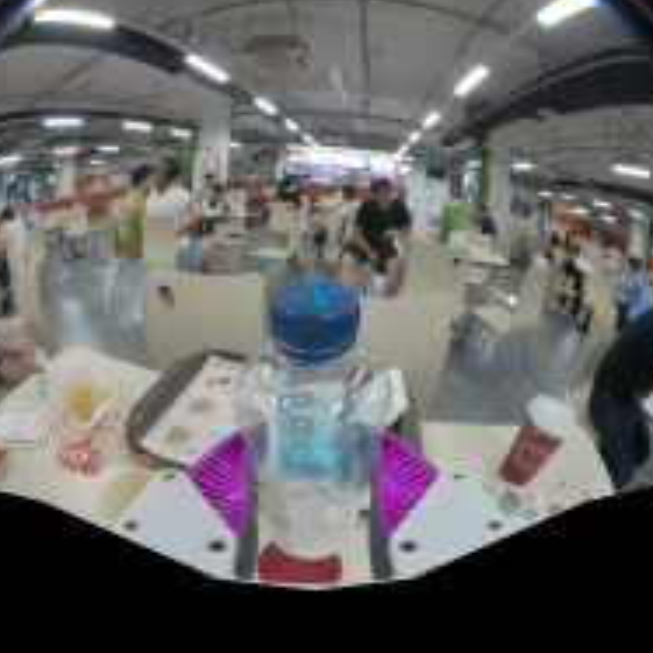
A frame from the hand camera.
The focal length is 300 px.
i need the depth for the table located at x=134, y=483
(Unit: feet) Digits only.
0.7
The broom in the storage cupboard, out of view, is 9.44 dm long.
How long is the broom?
The broom is 9.44 dm long.
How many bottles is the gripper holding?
The gripper is holding one bottle.
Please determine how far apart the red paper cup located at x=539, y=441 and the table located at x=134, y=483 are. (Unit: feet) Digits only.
1.6
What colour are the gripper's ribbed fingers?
Purple
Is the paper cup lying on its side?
No, the paper cup is standing upright.
